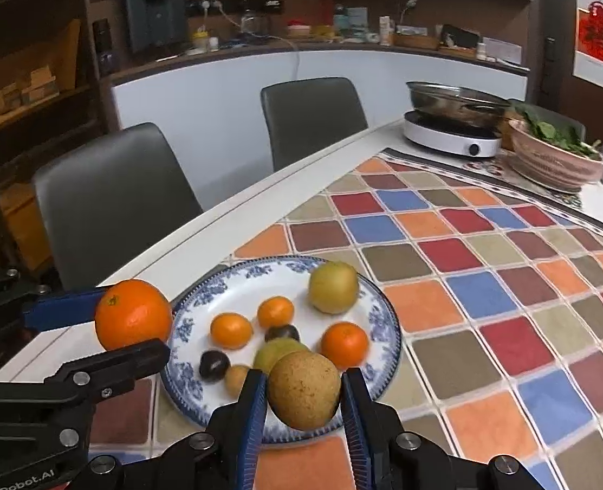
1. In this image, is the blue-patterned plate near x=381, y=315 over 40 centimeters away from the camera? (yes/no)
no
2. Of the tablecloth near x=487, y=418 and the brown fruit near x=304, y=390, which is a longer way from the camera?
the tablecloth
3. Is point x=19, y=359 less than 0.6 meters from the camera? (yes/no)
yes
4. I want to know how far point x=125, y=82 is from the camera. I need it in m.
0.747 meters
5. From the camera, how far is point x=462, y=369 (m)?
0.251 meters
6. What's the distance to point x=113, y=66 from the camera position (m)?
0.785 meters
